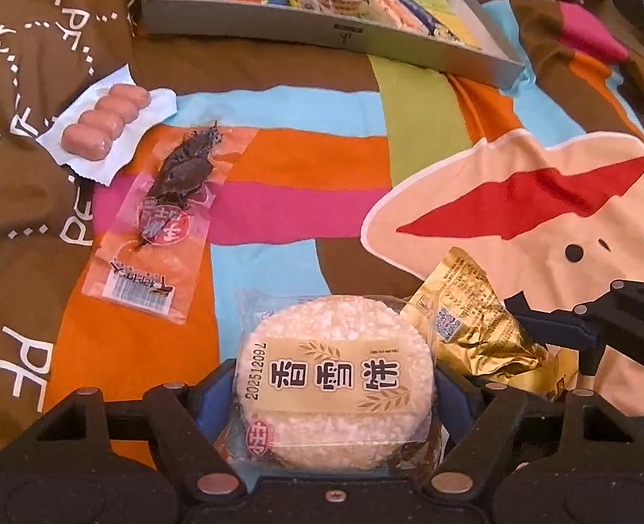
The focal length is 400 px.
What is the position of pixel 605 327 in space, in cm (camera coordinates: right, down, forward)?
(13.6, 3.1, 15.4)

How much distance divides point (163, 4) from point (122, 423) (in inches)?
11.46

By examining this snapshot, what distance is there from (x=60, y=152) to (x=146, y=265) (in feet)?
0.296

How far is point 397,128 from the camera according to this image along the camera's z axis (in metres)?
0.286

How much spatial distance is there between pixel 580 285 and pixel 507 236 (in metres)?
0.065

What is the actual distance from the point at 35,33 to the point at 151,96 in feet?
0.327

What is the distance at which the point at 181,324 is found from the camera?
0.172 metres

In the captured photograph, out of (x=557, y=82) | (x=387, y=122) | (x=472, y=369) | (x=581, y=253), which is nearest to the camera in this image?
(x=472, y=369)

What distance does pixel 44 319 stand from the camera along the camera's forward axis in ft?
0.446

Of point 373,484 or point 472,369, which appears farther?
point 472,369

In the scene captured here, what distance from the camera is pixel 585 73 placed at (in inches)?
14.04

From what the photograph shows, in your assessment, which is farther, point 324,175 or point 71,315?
point 324,175

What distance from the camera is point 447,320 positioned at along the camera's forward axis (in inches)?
7.01

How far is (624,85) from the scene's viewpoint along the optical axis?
0.361 m

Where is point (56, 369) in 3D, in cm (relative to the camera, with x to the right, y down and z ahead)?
(-10.2, 4.0, 12.3)

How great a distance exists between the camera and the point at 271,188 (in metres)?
0.235

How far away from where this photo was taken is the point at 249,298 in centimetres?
19.2
